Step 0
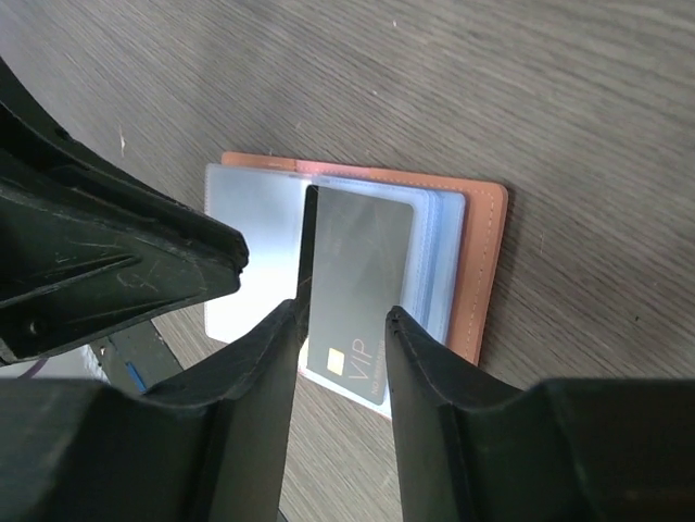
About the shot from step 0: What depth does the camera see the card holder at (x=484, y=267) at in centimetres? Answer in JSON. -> {"result_cm": 14.7}
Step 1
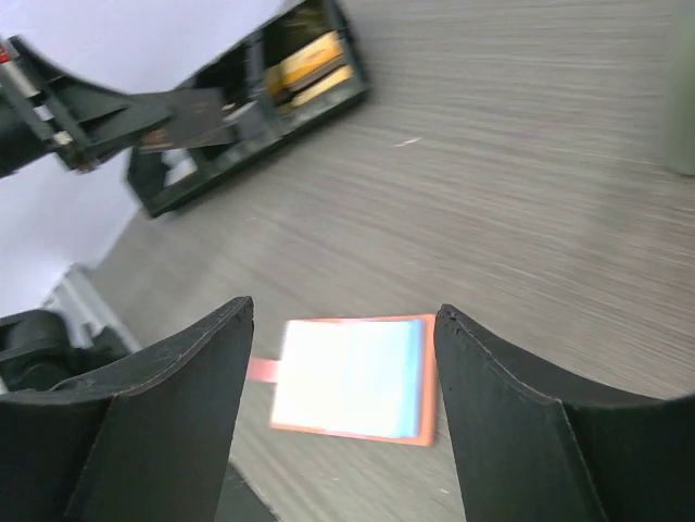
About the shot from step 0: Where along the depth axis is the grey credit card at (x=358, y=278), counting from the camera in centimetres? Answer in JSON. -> {"result_cm": 16.8}
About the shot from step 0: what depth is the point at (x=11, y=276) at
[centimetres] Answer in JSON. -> {"result_cm": 14.2}
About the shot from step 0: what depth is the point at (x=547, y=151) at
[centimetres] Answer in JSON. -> {"result_cm": 13.3}
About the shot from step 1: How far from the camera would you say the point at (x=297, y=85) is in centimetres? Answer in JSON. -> {"result_cm": 57.4}
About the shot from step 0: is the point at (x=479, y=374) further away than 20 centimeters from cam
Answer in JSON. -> {"result": false}
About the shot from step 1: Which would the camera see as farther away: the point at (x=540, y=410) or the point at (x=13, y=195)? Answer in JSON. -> {"result": "point at (x=13, y=195)"}
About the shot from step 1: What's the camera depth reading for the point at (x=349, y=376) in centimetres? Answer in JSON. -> {"result_cm": 37.3}
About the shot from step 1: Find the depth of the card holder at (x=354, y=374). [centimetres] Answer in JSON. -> {"result_cm": 37.1}
